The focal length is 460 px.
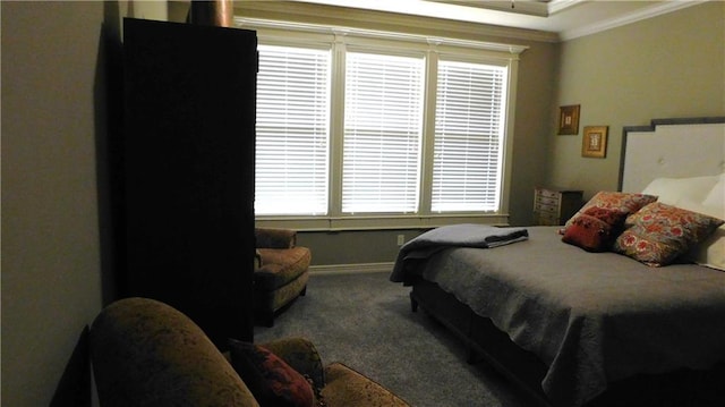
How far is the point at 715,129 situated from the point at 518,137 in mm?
1969

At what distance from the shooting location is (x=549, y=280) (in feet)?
7.56

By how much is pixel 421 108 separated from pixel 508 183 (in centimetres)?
133

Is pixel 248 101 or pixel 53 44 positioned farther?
pixel 248 101

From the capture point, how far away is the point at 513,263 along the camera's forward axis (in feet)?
8.66

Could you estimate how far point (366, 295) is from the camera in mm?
4090

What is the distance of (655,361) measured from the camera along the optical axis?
1.98 m

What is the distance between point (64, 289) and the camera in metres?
1.13

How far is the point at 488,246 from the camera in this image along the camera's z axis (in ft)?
9.91

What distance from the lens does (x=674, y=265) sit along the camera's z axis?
2.68m

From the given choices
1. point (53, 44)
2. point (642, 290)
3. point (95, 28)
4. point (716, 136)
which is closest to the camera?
point (53, 44)

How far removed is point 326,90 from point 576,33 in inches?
105

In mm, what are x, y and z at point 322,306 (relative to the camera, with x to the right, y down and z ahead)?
(-328, 841, 3779)

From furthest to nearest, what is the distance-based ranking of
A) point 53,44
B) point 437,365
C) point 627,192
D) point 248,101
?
point 627,192 → point 437,365 → point 248,101 → point 53,44

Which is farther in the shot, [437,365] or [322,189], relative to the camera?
[322,189]

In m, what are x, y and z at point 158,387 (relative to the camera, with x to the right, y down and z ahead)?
(-0.39, 0.35, 0.89)

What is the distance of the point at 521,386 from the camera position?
238 cm

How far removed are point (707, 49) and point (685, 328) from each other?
103 inches

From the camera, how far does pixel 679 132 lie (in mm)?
3676

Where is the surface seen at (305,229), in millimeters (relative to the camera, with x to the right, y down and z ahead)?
(-566, 258, 4586)

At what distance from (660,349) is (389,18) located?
367cm

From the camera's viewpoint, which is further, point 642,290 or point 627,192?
point 627,192

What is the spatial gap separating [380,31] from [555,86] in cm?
212
